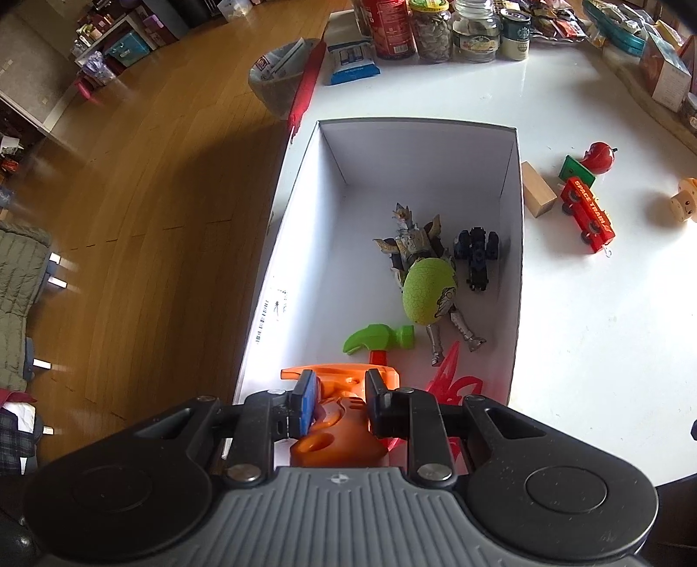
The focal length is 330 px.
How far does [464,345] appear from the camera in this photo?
1.017 ft

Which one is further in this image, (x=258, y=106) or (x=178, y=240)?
(x=258, y=106)

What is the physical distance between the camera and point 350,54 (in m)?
0.48

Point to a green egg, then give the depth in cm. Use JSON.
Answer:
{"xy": [428, 292], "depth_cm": 27.6}

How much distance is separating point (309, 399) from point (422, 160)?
0.30m

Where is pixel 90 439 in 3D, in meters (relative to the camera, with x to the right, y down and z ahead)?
(-0.862, 0.470, 0.794)

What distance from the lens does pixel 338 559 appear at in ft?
0.13

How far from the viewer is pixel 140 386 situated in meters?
0.78

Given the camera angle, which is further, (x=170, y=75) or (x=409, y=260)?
(x=170, y=75)

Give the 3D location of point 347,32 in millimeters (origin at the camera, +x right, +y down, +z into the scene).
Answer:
(13, -592, 530)

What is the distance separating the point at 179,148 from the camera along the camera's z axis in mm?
1040

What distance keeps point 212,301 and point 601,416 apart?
81.3 cm

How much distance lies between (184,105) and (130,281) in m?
0.87

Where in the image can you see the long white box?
[513, 244]

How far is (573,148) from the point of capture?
33.3 cm

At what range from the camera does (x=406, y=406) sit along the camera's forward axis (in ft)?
0.33

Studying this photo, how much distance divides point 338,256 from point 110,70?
3245mm

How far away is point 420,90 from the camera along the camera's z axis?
42.7 cm

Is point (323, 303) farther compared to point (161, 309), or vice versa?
point (161, 309)
